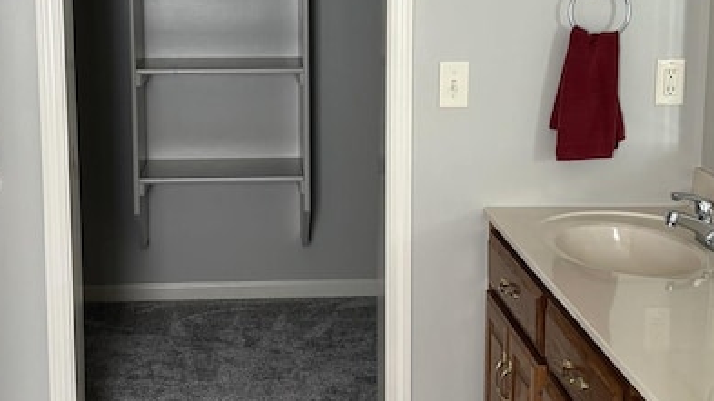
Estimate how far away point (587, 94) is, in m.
2.967
